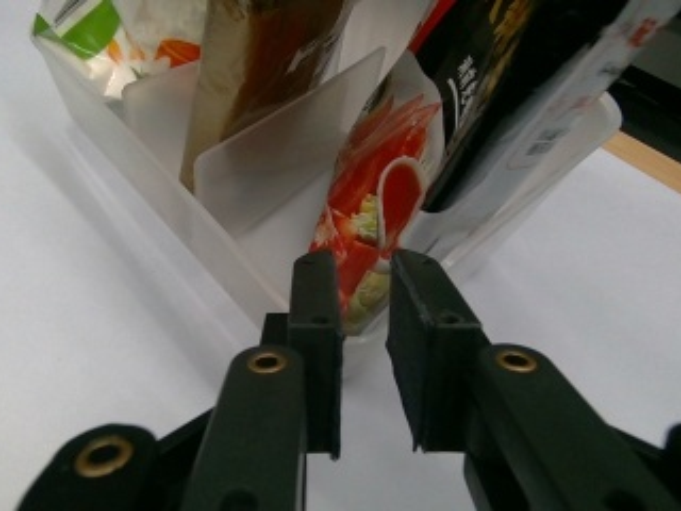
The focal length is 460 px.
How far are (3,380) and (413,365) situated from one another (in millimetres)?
161

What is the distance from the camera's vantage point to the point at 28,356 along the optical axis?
0.559ft

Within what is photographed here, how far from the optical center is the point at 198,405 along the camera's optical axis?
172mm

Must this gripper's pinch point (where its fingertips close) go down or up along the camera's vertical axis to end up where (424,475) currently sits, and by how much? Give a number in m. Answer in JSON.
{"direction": "down", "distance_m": 0.076}

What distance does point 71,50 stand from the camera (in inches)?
8.22

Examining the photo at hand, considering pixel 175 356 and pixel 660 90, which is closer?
pixel 175 356

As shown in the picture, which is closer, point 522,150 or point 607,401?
point 522,150

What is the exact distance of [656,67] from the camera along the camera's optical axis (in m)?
1.387

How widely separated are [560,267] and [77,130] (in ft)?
0.890

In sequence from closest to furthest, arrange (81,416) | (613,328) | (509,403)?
(509,403)
(81,416)
(613,328)

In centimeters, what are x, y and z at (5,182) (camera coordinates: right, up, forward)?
(-16.2, 3.6, 21.6)

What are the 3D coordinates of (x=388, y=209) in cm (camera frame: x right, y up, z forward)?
(1.5, 1.5, 14.8)

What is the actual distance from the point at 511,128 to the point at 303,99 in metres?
0.120

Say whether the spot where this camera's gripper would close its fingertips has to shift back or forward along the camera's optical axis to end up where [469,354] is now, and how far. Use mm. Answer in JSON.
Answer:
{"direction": "back", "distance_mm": 37}

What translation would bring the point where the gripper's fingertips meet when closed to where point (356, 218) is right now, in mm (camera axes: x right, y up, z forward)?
(1, 19, 49)

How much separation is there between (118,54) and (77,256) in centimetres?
9.8

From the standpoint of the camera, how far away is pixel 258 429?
2.22 inches

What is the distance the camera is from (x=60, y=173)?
0.225m

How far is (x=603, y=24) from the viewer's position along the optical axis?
75 mm

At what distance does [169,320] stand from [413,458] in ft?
0.367

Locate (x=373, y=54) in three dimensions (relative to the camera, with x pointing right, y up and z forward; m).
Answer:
(0.016, 0.096, 0.222)

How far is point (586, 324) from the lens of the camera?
23.0 centimetres

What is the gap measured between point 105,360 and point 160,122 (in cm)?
9.9

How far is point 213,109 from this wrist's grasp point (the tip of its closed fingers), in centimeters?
8.7

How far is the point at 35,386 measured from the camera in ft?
0.541

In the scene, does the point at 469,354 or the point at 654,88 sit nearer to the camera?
the point at 469,354

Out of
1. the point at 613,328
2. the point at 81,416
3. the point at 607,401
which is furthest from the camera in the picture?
the point at 613,328
